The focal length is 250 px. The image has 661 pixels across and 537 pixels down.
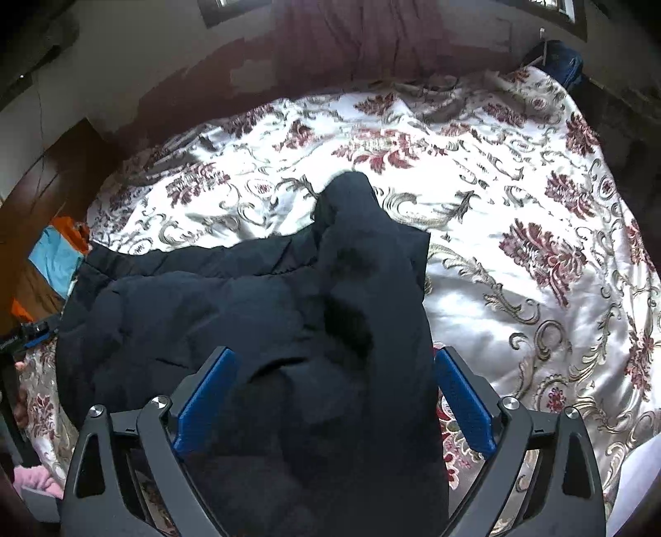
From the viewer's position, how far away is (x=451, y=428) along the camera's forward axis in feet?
0.546

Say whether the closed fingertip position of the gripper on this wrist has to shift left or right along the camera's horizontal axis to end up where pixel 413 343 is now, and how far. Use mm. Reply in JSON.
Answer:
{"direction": "right", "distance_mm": 43}

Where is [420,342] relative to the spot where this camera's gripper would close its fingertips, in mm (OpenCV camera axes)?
(48, 0, 5)

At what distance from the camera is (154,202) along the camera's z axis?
0.472m

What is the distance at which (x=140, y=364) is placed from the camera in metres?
0.171

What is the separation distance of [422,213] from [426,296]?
0.114 metres

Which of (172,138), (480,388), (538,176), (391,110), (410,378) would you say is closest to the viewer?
(480,388)

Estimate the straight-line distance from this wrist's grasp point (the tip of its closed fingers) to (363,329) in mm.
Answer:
24

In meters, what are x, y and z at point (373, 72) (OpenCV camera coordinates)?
(0.146, -0.761, 0.704)

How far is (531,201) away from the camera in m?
0.350

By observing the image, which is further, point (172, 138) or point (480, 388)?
point (172, 138)

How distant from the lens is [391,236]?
0.541ft

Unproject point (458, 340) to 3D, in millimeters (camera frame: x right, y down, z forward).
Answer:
(114, 58, 206)

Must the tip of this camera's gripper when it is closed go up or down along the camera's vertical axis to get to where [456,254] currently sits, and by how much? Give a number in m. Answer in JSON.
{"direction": "up", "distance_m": 0.061}

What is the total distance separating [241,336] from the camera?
185 mm

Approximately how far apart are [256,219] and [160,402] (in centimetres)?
41.0

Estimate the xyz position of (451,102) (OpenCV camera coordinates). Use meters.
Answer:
(0.337, -0.502, 0.541)

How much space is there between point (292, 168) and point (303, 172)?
0.152 feet

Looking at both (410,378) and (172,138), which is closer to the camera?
(410,378)

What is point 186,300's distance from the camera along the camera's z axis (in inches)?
8.33

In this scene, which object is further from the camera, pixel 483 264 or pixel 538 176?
pixel 538 176

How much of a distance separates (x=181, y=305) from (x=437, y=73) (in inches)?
40.96

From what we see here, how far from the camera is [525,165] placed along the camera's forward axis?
42.1 cm

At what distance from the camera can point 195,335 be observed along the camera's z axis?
191mm

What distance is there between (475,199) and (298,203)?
266mm

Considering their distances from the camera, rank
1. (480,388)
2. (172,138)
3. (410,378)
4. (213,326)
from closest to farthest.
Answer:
(480,388) < (410,378) < (213,326) < (172,138)
